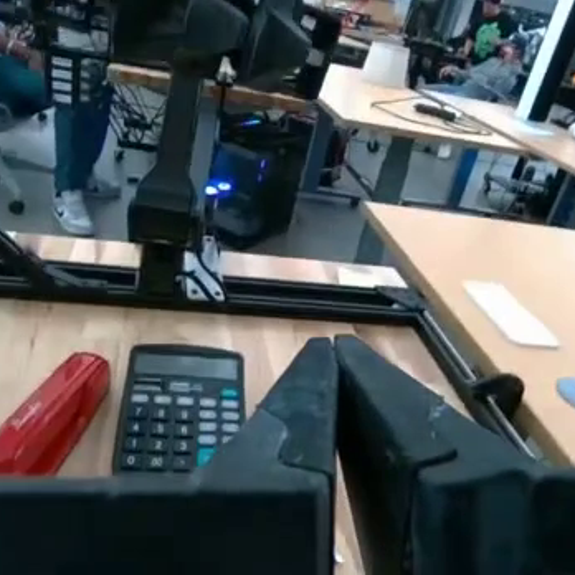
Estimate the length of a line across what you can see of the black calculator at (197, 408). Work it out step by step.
True size: about 11.5 cm
Edge pixels: (121, 408), (243, 408)
Size in pixels = 243 - 121 = 122 px
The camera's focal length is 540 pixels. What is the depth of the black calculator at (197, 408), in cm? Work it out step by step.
Depth = focal length * true size / size in pixels = 540 * 11.5 / 122 = 50.9 cm
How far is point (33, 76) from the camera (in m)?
2.64
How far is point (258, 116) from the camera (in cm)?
318.8
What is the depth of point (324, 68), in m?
0.35
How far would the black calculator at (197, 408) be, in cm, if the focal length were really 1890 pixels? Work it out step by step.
Depth = focal length * true size / size in pixels = 1890 * 11.5 / 122 = 178.2 cm
